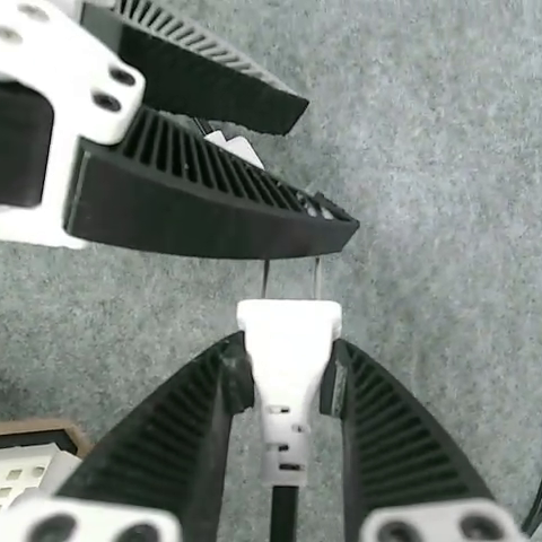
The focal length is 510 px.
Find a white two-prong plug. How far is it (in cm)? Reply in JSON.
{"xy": [289, 334], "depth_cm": 12.8}
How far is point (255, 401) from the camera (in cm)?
13.0
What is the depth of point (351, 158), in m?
0.293
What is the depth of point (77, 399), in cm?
25.6
